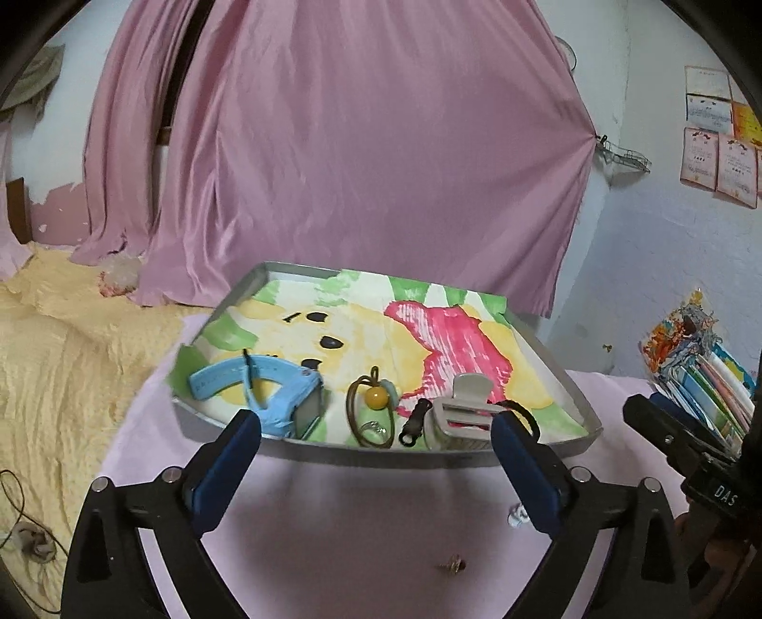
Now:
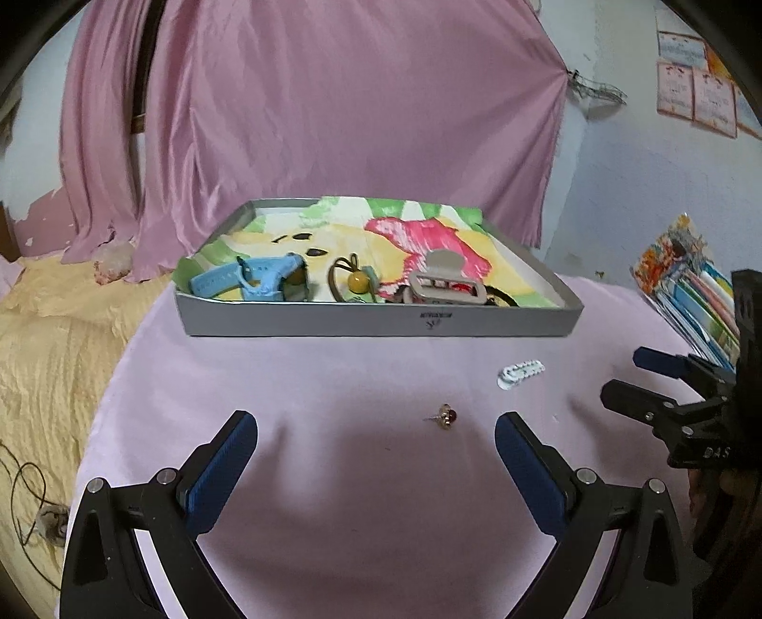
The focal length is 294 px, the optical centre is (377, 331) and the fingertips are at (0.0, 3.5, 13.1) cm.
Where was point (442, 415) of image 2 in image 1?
[451, 564]
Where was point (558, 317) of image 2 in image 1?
[576, 445]
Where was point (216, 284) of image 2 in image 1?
[218, 381]
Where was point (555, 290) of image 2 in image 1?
[574, 404]
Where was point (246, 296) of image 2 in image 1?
[252, 407]
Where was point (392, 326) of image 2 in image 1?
[409, 470]
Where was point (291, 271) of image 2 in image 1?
[305, 397]
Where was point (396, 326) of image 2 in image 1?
[413, 469]
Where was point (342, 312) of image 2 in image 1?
[358, 458]
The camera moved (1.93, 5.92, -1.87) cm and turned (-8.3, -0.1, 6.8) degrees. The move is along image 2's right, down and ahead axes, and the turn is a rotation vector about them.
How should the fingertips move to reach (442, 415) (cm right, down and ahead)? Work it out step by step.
In image 1: (451, 564)
Lens distortion: too large to triangulate
Depth by eye ~ 16.1 cm
Right of the camera ~ 3.7 cm
Down from the camera ~ 4.8 cm
From the fingertips = (right, down, depth) - fingertips = (3.7, 4.8, 16.1) - (0.0, 3.5, 13.1) = (3.7, 1.3, 3.0) cm
Would closing now pinch that exact spot? no
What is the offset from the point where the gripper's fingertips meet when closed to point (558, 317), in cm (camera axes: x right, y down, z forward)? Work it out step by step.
In image 1: (576, 445)
Lens distortion: too large to triangulate
Depth by eye ~ 22.2 cm
Right of the camera ~ 15.9 cm
Down from the camera ~ -1.2 cm
From the fingertips = (right, down, depth) - fingertips = (15.9, -1.2, 22.2) - (0.0, 3.5, 13.1) = (15.9, -4.7, 9.1) cm
Would closing now pinch that exact spot? no
